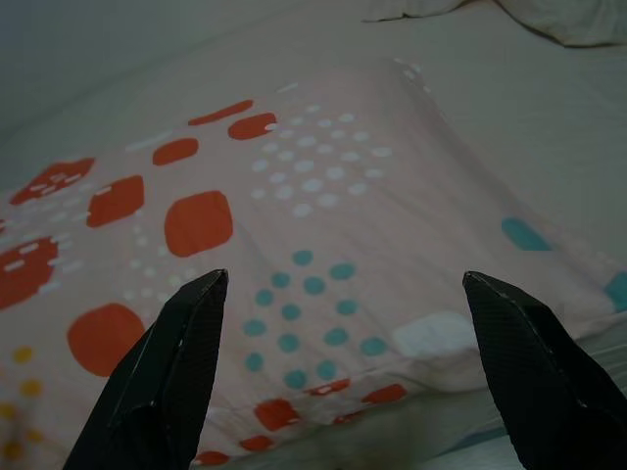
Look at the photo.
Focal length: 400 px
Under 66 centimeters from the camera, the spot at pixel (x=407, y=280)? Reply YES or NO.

YES

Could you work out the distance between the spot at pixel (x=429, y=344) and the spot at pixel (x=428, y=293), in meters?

0.033

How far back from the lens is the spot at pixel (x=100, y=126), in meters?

0.817

